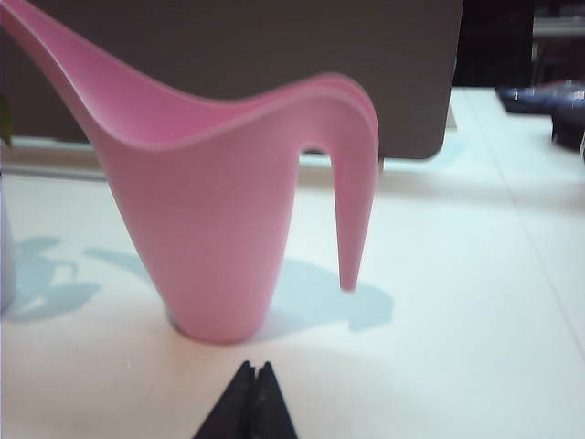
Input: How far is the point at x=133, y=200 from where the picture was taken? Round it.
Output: 11 inches.
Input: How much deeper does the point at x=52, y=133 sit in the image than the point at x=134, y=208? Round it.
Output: 21 inches.
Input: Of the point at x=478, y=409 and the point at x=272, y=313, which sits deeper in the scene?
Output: The point at x=272, y=313.
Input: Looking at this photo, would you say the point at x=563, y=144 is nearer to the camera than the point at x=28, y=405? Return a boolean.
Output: False
